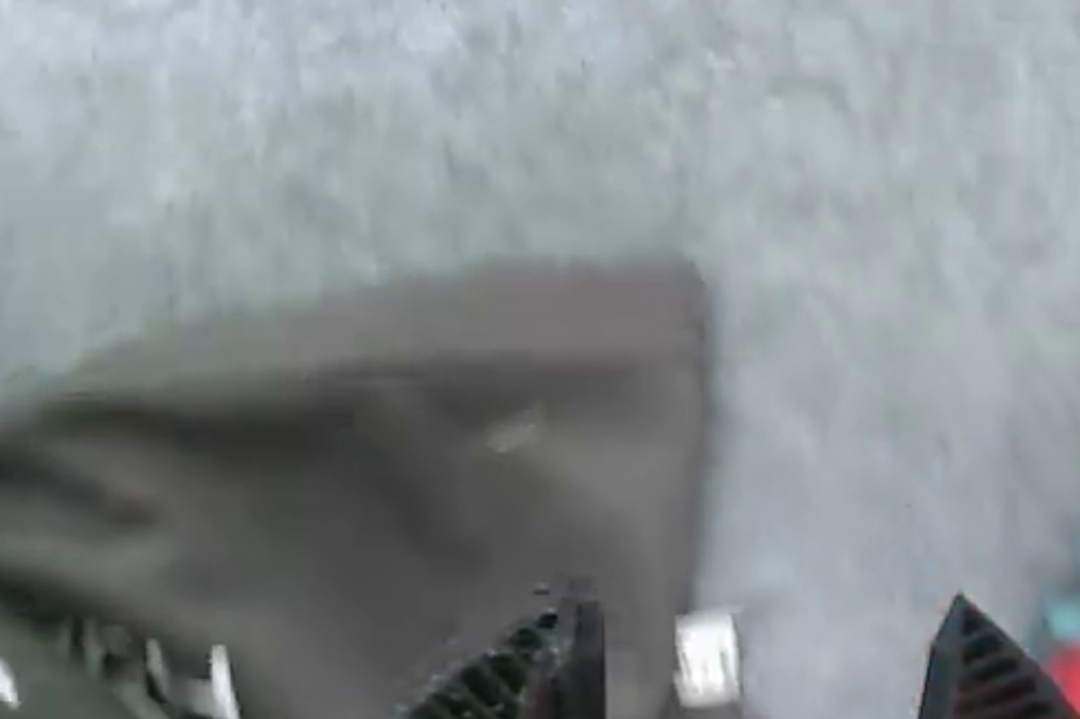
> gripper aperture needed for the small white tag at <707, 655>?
around 1.3 cm
